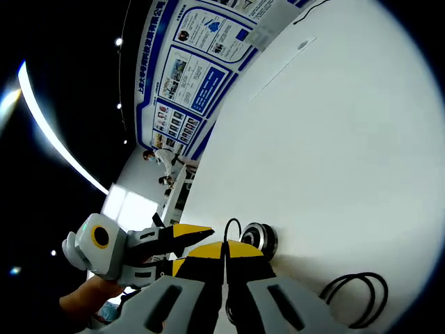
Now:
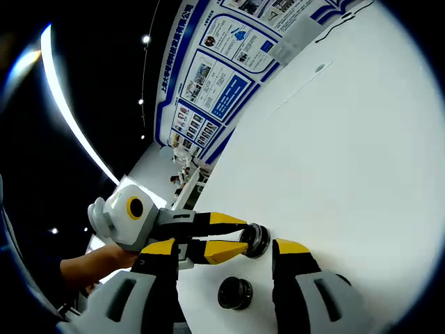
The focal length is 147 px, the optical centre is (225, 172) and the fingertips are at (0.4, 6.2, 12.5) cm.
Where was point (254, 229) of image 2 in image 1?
[255, 229]
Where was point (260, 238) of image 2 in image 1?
[266, 239]
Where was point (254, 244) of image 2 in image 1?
[261, 246]
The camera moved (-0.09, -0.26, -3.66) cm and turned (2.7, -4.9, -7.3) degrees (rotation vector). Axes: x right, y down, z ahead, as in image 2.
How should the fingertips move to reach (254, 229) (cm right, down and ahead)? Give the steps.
In image 1: (255, 229)
Lens distortion: small
Corrected for the turn = (255, 229) rotated by (-2.7, 4.9, 7.3) degrees = (261, 243)
Disparity in y = 243 − 229 = 14 px
Pixels from centre = 243 − 172 = 71 px
Depth = (focal length × move down − pixels from centre × move ahead) ÷ disparity = (147 × (-0.26) − 71 × (-3.66)) ÷ 14 = (-38.22 − (-259.86)) ÷ 14 = 221.64 ÷ 14 = 15.8 cm
Right of the camera ≈ 3.3 cm
Down from the camera ≈ 6.6 cm
Offset = (right, down, depth) − fingertips = (3.3, 6.6, 15.8) − (0.4, 6.2, 12.5) = (2.9, 0.4, 3.3) cm
Between the fingers? no
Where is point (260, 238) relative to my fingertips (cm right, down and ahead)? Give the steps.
In image 1: (266, 239)
Lens distortion: small
Corrected for the turn = (266, 239) rotated by (-2.7, 4.9, 7.3) degrees = (271, 255)
Disparity in y = 255 − 238 = 17 px
Pixels from centre = 255 − 172 = 83 px
Depth = (focal length × move down − pixels from centre × move ahead) ÷ disparity = (147 × (-0.26) − 83 × (-3.66)) ÷ 17 = (-38.22 − (-303.78)) ÷ 17 = 265.56 ÷ 17 = 15.6 cm
Right of the camera ≈ 4.0 cm
Down from the camera ≈ 7.7 cm
Offset = (right, down, depth) − fingertips = (4.0, 7.7, 15.6) − (0.4, 6.2, 12.5) = (3.6, 1.5, 3.1) cm
Between the fingers? no
